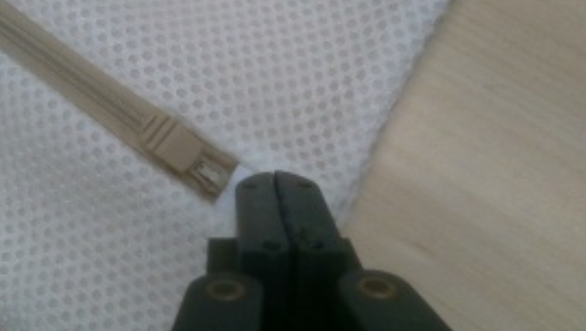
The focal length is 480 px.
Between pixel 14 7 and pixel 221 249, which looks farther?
pixel 14 7

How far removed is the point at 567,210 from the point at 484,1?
62mm

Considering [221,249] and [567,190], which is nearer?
[221,249]

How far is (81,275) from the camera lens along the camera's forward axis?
0.13m

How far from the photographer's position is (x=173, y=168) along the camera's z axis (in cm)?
13.1

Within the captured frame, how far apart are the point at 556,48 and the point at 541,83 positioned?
0.01 m

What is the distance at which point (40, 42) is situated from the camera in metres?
0.14

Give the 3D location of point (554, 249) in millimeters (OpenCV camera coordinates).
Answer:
(68, 22, 134)

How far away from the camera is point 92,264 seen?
0.414ft

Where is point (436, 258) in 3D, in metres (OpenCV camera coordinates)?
(0.038, 0.025, 0.134)

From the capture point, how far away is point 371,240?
5.30 inches

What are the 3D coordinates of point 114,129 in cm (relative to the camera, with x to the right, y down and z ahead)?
(-5.2, -1.0, 13.2)

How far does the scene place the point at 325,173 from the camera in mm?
127

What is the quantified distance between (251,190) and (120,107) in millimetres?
62

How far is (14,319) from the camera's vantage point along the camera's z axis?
124 millimetres

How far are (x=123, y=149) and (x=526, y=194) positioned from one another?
0.11 metres

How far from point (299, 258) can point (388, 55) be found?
0.08 m

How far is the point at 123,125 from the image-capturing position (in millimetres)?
133

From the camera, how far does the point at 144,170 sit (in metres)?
0.13

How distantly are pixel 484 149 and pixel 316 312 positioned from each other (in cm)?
8.5

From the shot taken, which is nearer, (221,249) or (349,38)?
(221,249)
